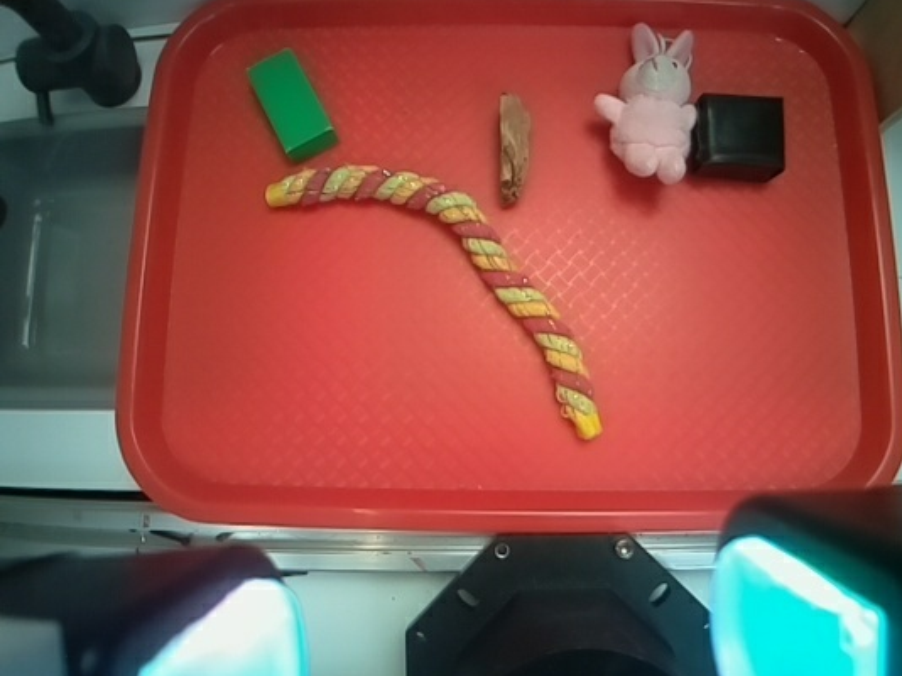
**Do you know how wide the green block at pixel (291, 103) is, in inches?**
1.2 in

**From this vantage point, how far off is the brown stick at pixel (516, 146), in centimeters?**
28.5 cm

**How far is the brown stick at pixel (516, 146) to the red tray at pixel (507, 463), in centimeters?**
16.3 cm

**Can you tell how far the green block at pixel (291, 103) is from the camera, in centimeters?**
29.6 cm

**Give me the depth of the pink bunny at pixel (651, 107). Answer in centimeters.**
28.1 cm

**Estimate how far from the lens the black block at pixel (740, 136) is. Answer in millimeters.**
285 mm

